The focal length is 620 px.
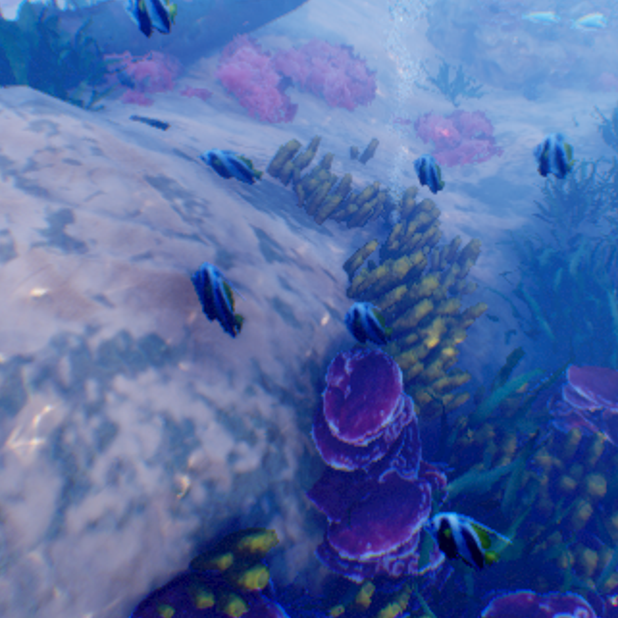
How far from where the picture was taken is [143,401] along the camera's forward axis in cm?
483

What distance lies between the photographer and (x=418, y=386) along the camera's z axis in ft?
21.1

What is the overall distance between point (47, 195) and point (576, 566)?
18.8 feet

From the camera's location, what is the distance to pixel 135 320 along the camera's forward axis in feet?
16.2

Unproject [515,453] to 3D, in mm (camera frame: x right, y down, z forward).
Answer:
(2213, 1482, 6625)

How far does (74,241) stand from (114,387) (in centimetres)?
120

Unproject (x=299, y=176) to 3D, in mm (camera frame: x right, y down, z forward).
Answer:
(-108, -1914, 8608)

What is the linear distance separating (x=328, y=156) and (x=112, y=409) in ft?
17.7

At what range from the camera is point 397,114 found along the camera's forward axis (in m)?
13.9

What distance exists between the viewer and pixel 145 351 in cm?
493

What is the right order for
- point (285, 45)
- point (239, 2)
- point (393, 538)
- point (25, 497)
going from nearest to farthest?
point (25, 497) < point (393, 538) < point (239, 2) < point (285, 45)

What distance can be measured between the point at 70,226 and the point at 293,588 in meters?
3.29

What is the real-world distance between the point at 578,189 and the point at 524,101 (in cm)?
631

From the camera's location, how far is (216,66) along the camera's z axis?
1127cm

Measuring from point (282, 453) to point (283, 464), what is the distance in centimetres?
9

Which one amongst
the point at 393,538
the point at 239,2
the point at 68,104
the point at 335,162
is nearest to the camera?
the point at 393,538

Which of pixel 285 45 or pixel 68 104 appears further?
pixel 285 45

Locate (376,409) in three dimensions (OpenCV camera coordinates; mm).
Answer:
(581, 767, 5181)

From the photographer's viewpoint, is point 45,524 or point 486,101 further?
point 486,101

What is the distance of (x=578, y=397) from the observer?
6.92 meters

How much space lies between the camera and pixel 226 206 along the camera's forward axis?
620cm

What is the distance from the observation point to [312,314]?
622cm
